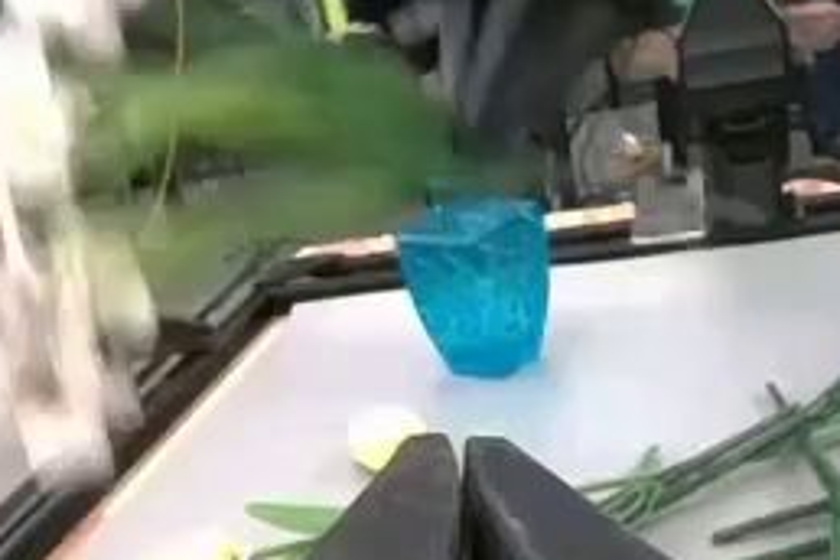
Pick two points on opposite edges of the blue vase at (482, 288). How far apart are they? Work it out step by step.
Actual span ≈ 8.2 cm
Endpoints: (408, 288), (548, 288)
Span in the image = 548 - 408 = 140 px
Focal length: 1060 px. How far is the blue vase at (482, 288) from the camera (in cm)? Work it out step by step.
Distance = focal length * actual span / span in the image = 1060 * 8.2 / 140 = 62.1 cm
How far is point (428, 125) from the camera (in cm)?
30.4
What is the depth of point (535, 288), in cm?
61.8
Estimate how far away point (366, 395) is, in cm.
63.2
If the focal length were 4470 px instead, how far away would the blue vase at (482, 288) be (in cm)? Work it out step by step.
Distance = focal length * actual span / span in the image = 4470 * 8.2 / 140 = 261.8 cm
